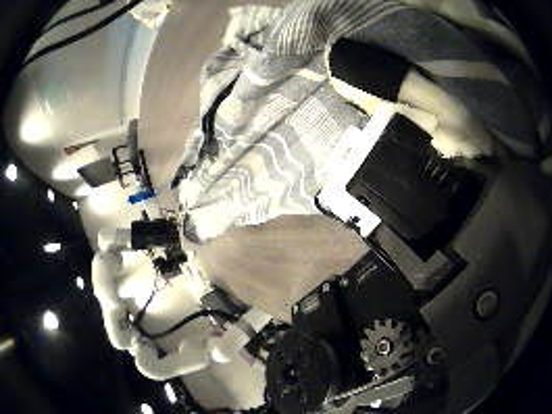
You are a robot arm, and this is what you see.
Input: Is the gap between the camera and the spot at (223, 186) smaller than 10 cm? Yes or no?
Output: No
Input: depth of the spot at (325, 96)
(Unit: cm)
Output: Roughly 13.2 cm
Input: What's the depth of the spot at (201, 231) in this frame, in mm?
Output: Roughly 476 mm
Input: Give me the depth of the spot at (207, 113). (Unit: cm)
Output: Roughly 23.3 cm
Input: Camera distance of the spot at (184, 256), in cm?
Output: Roughly 43.9 cm
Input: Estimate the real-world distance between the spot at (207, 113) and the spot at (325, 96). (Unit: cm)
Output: Roughly 20.6 cm
